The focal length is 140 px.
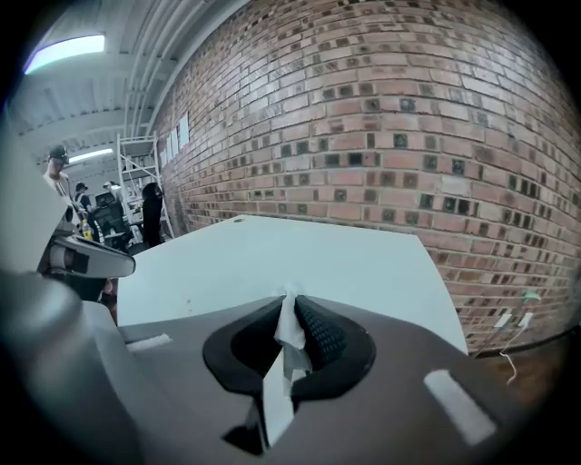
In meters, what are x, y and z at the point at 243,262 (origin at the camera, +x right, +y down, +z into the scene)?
(-0.110, 0.075, 0.292)

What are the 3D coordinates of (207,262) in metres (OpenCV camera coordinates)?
(-0.208, 0.079, 0.298)

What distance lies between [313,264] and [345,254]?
0.274 ft

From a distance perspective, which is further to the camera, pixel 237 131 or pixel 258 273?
pixel 237 131

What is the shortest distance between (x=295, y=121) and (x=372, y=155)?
30.8 cm

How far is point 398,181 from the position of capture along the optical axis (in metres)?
0.346

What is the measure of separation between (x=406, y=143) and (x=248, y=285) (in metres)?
0.550

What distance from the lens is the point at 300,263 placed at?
279 mm

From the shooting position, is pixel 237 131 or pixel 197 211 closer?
pixel 237 131

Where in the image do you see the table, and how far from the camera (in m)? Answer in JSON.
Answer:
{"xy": [300, 250], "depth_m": 0.336}

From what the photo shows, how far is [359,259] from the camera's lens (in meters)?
0.276

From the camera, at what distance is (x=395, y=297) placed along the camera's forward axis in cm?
16.9

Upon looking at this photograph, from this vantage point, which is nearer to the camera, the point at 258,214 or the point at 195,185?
the point at 258,214

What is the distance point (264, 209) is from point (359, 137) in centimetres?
49.8

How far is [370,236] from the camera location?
1.233 ft

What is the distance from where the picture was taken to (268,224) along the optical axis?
54.1cm

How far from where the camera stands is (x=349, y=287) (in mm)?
205

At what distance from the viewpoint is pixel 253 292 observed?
208 millimetres

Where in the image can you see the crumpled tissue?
[289, 335]
